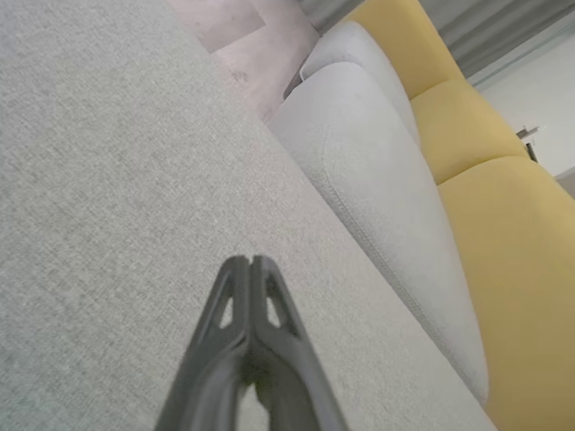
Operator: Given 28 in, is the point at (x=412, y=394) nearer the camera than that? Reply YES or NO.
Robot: YES
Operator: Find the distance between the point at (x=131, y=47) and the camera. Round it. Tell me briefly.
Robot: Maybe 11 in.
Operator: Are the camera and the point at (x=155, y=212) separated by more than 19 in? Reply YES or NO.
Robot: NO
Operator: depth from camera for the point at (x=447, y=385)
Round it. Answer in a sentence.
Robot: I'd estimate 17 in.
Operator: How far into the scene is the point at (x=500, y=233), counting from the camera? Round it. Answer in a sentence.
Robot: I'd say 50 in.
